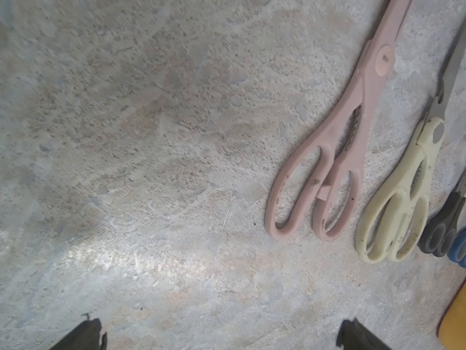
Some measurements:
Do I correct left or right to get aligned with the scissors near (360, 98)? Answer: Right
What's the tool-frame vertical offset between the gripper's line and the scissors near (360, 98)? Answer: Up by 6.1 centimeters
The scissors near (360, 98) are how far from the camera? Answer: Approximately 16.1 centimeters
